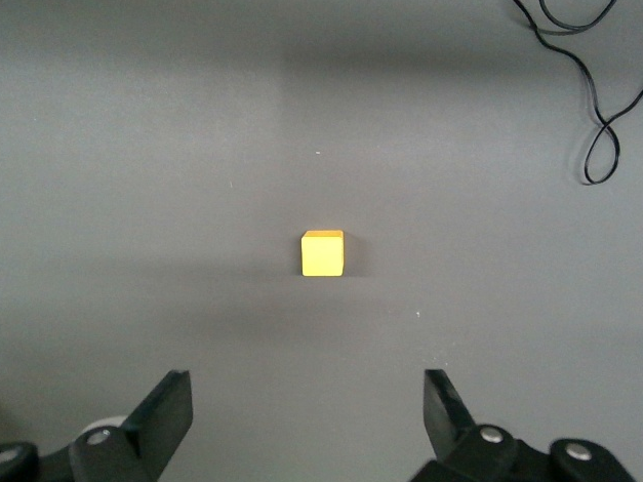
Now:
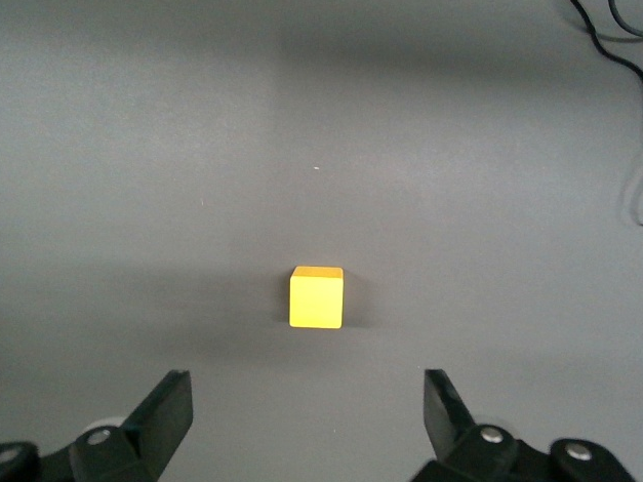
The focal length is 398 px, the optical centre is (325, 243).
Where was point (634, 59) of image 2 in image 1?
[570, 49]
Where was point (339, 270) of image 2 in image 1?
[340, 232]
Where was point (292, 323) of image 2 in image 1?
[304, 274]
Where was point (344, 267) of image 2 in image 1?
[343, 229]
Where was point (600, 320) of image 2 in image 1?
[553, 263]
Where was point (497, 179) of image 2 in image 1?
[463, 153]
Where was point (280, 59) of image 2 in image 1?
[284, 68]
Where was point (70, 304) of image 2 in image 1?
[134, 269]
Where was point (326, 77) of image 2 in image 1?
[321, 79]
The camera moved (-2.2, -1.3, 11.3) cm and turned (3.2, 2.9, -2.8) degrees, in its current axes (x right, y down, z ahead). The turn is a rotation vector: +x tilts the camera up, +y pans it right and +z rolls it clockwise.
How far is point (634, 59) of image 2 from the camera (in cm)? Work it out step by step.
In image 1: (570, 49)
Lens distortion: small
Without the rotation = (570, 49) rotated by (-3.2, -2.9, 2.8) degrees = (546, 92)
Parallax in x = 546 - 634 = -88 px
Pixels from centre = 546 - 325 = 221 px
Depth = (focal length · move right - pixels from centre · move ahead) / parallax = (398 · (-2.2) - 221 · 11.3) / (-88) = (-875.6 - 2497.3) / (-88) = -3372.9 / (-88) = 38.3 cm
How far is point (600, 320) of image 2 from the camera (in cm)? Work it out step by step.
In image 1: (553, 263)
Lens distortion: small
Without the rotation = (553, 263) rotated by (-3.2, -2.9, 2.8) degrees = (526, 295)
Parallax in x = 526 - 600 = -74 px
Pixels from centre = 526 - 325 = 201 px
Depth = (focal length · move right - pixels from centre · move ahead) / parallax = (398 · (-2.2) - 201 · 11.3) / (-74) = (-875.6 - 2271.3) / (-74) = -3146.9 / (-74) = 42.5 cm
